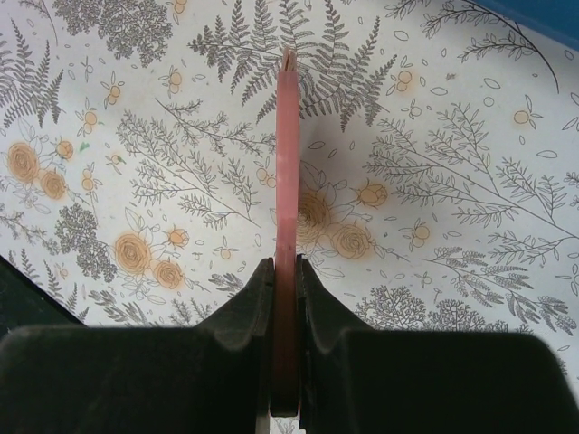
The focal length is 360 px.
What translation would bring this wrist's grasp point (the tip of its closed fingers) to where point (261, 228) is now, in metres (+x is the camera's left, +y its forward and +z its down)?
(0.022, 0.144, -0.013)

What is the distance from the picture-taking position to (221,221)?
30.2 centimetres

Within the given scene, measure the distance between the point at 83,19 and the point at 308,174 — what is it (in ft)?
0.771

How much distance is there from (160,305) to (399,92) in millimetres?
277

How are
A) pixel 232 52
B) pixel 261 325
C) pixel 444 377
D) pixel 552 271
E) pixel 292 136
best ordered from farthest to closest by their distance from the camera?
pixel 232 52 > pixel 552 271 > pixel 292 136 > pixel 261 325 > pixel 444 377

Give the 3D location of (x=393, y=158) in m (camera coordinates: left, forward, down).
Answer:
(-0.074, 0.254, -0.045)

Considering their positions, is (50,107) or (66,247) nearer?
(50,107)

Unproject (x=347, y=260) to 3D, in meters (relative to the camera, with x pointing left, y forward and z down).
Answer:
(-0.045, 0.278, 0.031)

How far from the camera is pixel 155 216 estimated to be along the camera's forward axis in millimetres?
319

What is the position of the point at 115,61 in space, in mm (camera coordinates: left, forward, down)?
(148, 299, -136)

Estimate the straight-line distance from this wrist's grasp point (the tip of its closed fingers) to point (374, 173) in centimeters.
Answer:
13.8

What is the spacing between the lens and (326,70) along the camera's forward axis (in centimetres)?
25.4

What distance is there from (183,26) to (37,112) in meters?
0.172

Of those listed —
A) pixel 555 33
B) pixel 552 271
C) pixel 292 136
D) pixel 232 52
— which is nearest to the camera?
pixel 292 136

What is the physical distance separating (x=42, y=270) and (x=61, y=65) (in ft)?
0.684

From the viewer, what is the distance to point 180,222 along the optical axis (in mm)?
313

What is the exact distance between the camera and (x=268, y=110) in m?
0.271

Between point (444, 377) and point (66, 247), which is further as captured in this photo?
point (66, 247)

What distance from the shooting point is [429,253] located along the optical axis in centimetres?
26.0

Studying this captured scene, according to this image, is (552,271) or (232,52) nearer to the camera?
(552,271)

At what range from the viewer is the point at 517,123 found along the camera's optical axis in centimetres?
22.8

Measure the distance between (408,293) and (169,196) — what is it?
214 mm

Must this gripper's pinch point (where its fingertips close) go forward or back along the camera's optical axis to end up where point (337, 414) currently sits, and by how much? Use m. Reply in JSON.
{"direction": "back", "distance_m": 0.109}

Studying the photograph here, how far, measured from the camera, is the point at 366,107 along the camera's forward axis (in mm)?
251

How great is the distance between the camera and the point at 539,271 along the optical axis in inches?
9.53

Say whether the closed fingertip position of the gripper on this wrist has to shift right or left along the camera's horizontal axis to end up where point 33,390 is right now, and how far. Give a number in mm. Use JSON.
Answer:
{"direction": "left", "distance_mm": 21}
